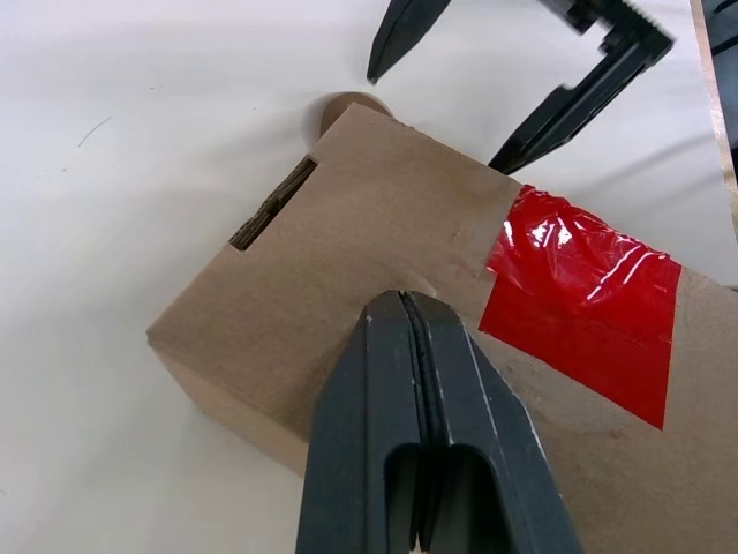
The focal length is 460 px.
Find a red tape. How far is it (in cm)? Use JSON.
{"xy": [582, 299], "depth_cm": 10.9}
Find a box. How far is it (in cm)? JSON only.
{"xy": [385, 208], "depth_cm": 11.6}
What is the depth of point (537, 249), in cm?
11.4
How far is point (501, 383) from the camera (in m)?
0.07
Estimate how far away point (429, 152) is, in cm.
12.7
